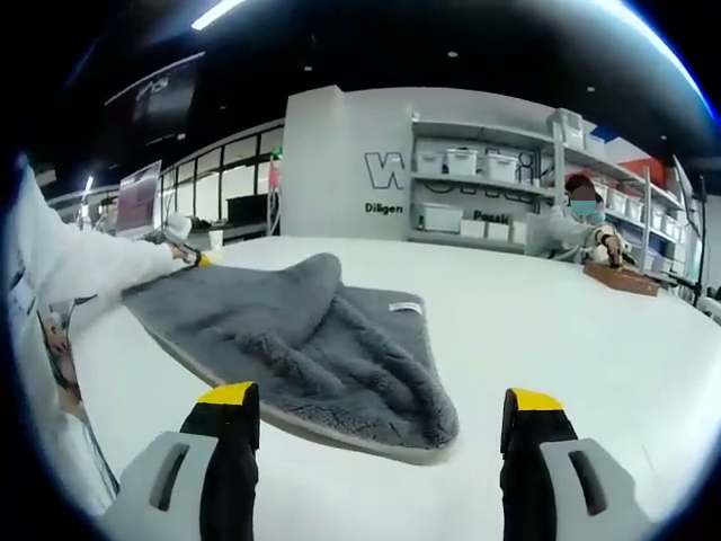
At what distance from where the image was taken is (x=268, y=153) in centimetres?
339.2

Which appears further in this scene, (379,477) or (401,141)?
(401,141)

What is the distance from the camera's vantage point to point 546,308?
37.8 centimetres

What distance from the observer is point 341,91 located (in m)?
2.408

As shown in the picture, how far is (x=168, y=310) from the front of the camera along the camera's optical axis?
296mm

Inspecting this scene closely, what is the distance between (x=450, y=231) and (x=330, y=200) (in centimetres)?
150.2

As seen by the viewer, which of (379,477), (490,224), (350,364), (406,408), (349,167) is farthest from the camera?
(349,167)

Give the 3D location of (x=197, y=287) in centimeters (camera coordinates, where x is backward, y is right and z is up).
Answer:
(-40.7, -37.2, -1.4)

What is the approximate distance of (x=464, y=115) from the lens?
7.188 feet

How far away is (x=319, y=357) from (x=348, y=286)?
0.753 ft

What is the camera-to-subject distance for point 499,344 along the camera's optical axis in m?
0.268

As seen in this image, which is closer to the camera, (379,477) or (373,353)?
(379,477)

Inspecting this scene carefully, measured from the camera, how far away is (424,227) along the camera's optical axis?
2354 mm

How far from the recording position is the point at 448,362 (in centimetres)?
23.8

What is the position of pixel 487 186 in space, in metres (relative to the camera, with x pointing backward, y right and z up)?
(-2.363, 1.313, 1.092)

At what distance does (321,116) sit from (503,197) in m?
2.451

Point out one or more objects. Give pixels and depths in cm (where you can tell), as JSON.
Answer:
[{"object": "small label", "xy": [406, 307], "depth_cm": 36.3}, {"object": "table", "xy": [586, 338]}, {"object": "white sleeve", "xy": [79, 265]}]

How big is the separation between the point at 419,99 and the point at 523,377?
3.143 meters
